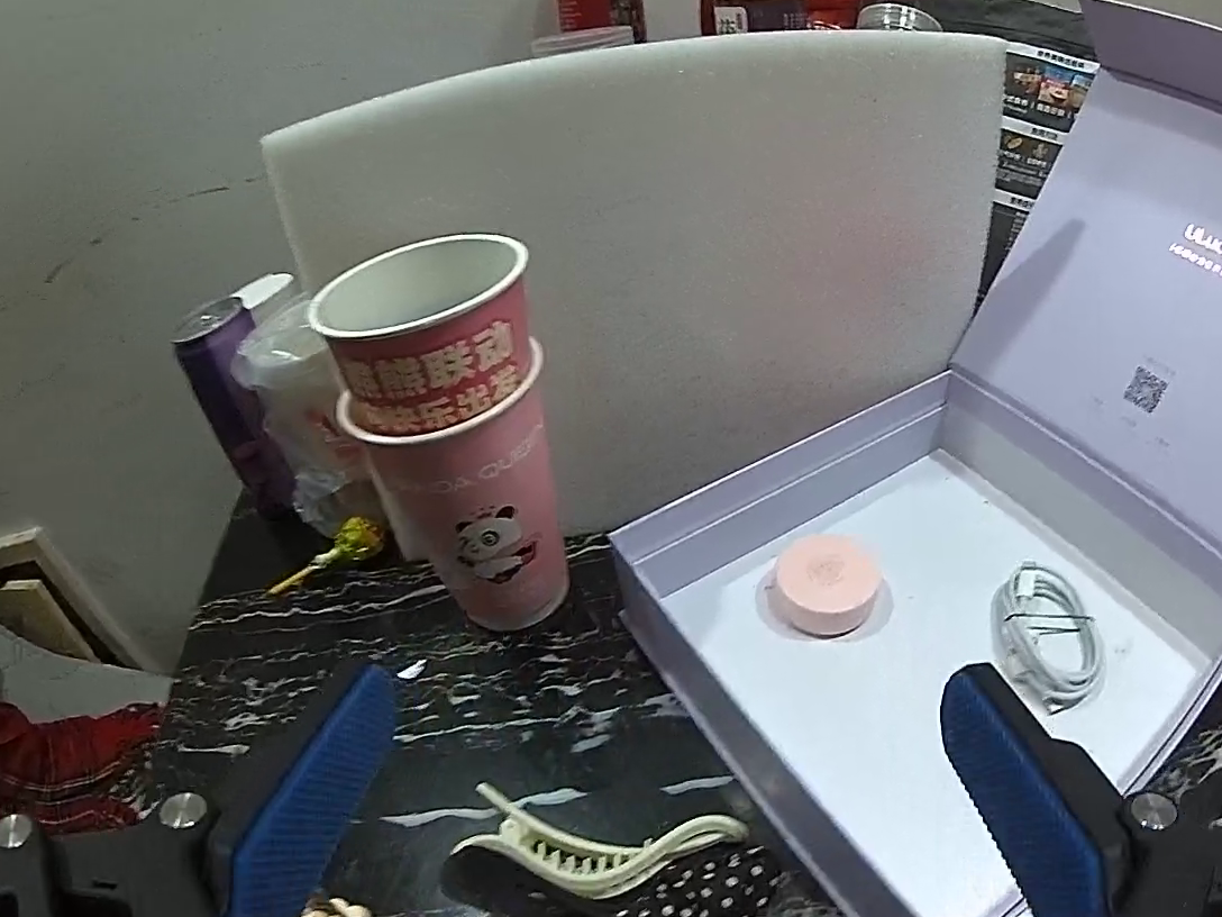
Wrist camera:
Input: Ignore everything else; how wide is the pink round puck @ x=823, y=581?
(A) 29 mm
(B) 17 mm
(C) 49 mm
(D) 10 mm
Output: (C)
